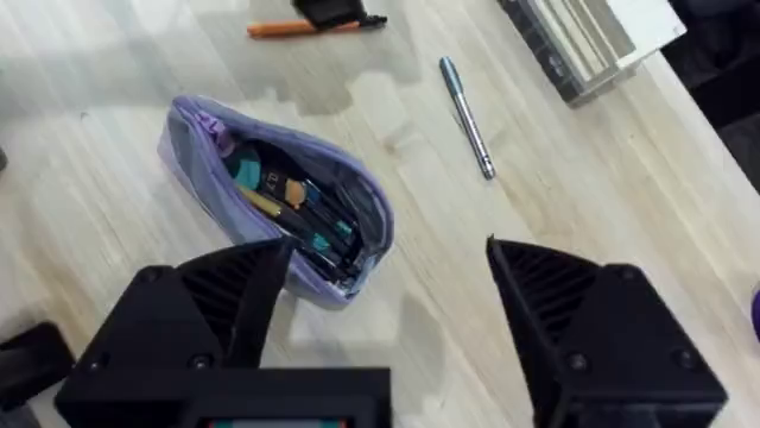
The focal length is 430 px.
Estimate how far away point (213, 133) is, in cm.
32.4
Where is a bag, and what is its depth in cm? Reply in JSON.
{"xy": [285, 203], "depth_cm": 37.8}
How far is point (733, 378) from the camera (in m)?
0.49
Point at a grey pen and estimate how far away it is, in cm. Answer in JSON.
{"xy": [467, 117], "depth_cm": 47.2}
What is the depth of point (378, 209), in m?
0.34
